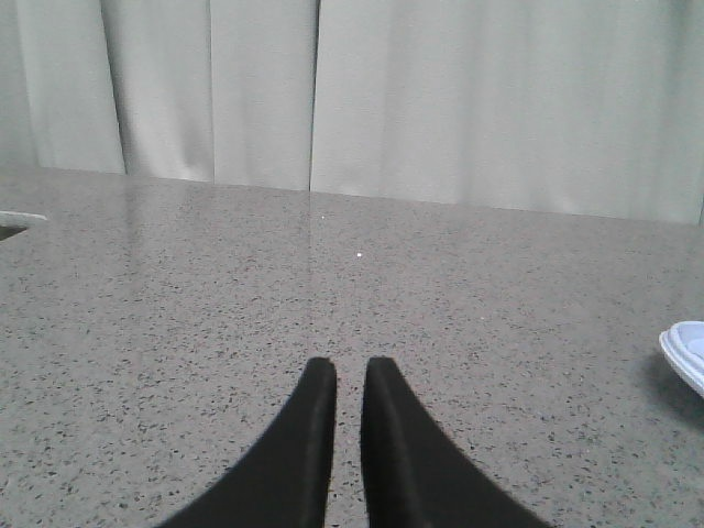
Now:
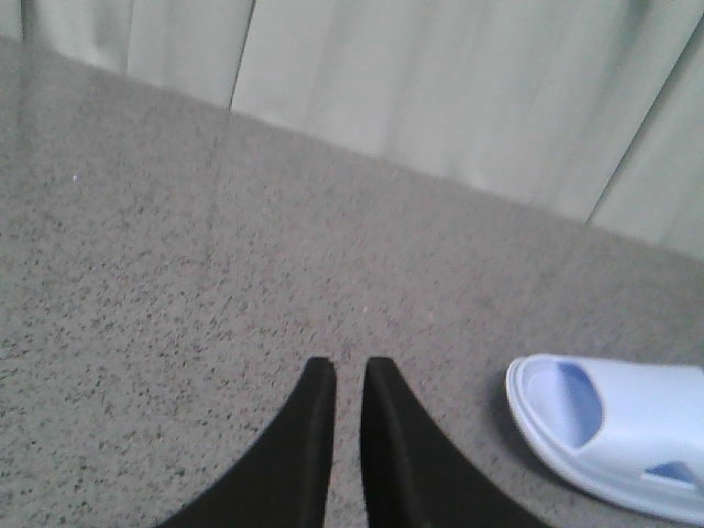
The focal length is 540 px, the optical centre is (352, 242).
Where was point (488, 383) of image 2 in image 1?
[642, 366]
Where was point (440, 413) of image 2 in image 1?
[596, 397]
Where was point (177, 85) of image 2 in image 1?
[260, 181]
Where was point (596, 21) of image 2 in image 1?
[644, 22]
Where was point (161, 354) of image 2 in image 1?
[286, 372]
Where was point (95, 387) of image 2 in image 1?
[228, 404]
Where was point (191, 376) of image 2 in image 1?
hidden
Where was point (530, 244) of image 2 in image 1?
[644, 248]
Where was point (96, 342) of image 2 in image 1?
[223, 368]
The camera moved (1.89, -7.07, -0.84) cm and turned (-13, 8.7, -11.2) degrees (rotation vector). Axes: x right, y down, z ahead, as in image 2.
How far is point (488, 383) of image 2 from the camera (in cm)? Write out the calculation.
In image 1: (642, 366)
Lens distortion: small
With the camera's turn undone = (642, 366) rotated by (13, -8.7, 11.2) degrees = (521, 279)
Disparity in y = 279 − 383 = -104 px
Pixels from centre = 279 − 242 = 37 px
Depth = (focal length × move down − pixels from centre × move ahead) / disparity = (540 × (-7.07) − 37 × (-0.84)) / (-104) = (-3817.8 − (-31.08)) / (-104) = -3786.72 / (-104) = 36.4 cm
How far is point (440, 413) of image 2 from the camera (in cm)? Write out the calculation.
In image 1: (596, 397)
Lens distortion: small
With the camera's turn undone = (596, 397) rotated by (13, -8.7, 11.2) degrees = (475, 299)
Disparity in y = 299 − 413 = -114 px
Pixels from centre = 299 − 242 = 57 px
Depth = (focal length × move down − pixels from centre × move ahead) / disparity = (540 × (-7.07) − 57 × (-0.84)) / (-114) = (-3817.8 − (-47.88)) / (-114) = -3769.92 / (-114) = 33.1 cm
